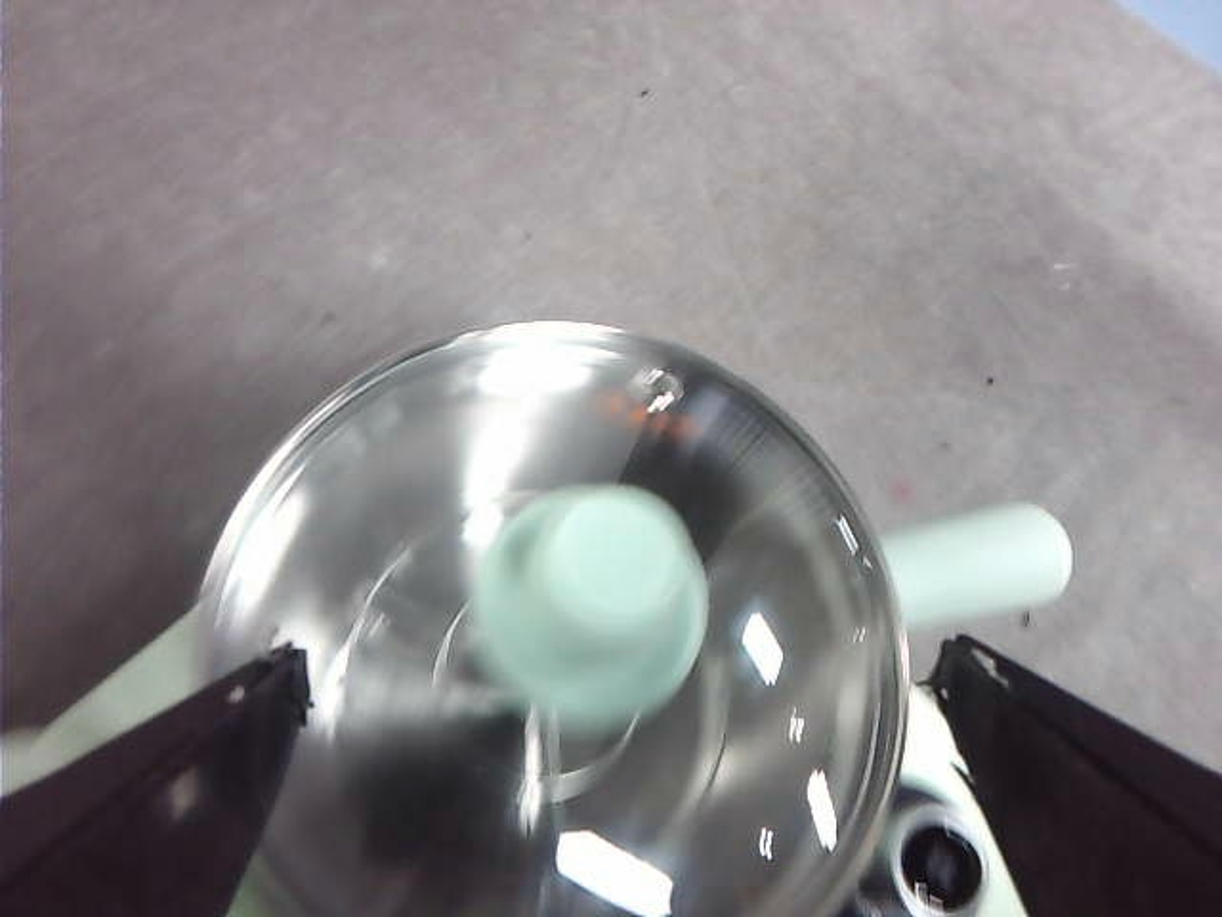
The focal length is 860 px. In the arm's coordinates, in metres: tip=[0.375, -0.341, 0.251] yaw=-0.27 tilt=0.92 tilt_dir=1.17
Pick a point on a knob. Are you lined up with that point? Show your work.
Knob: pixel (590, 602)
Going straight down, the gripper lands at: (559, 801)
Offset right in the image ≈ -0.003 m
Offset up in the image ≈ 0.021 m
Image right, in the arm's axes = (cos(yaw), sin(yaw)) = (cos(-0.27), sin(-0.27)) = (0.964, -0.267)
Image up, in the arm's axes = (-sin(yaw), cos(yaw)) = (0.267, 0.964)
Move = offset right × image right + offset up × image up = -0.003 × (0.964, -0.267) + 0.021 × (0.267, 0.964) = (0.003, 0.021) m
New position = tip + move = (0.375, -0.341) + (0.003, 0.021) = (0.378, -0.320) m
Length of the move = √(0.003² + 0.021²) = 0.021 m
Lined up (within 0.02 m)? 0.021 ≥ 0.02, so no
